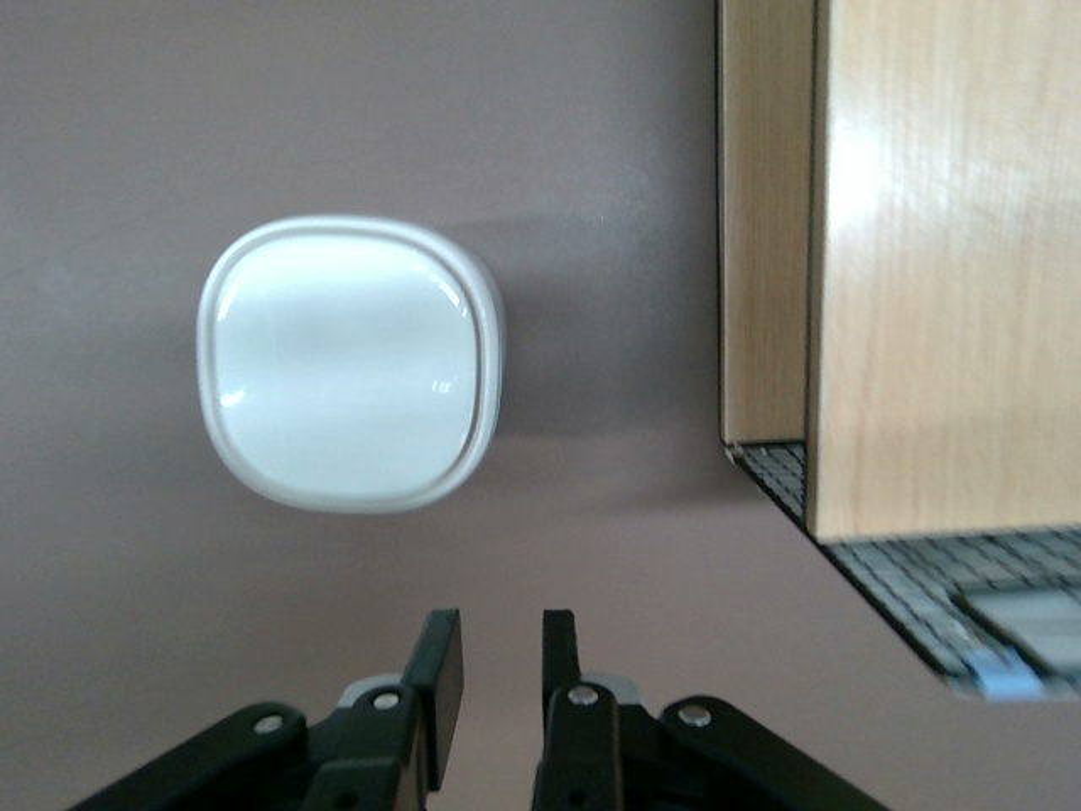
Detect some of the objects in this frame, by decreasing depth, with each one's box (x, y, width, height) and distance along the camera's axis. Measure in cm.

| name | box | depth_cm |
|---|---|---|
| white plastic container | [198, 216, 305, 296] | 28.3 |
| black keyboard | [733, 443, 348, 255] | 24.0 |
| light wooden box | [718, 0, 363, 541] | 24.0 |

